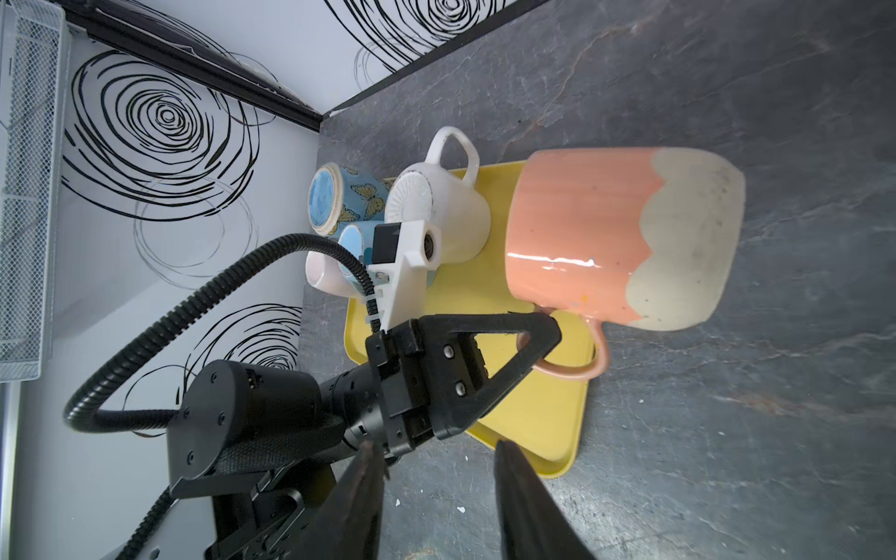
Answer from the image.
1. With respect to the gripper, is the mug seen at <605, 232> located on the left or on the right? Use a full sentence.
With respect to the fingers, the mug seen at <605, 232> is located on the right.
2. In gripper-forward terms, how far away is the mug seen at <605, 232> from the tips? Use a full sentence.
Along where the gripper points, the separation between its tips and the mug seen at <605, 232> is 7.1 cm.
3. Determine the vertical component, in the gripper camera image, of the mug seen at <605, 232>'s offset from the gripper's pointing line. Use a full sentence.
Seen from the wrist camera, the mug seen at <605, 232> sits off the gripper axis vertically, at 4.2 cm up.
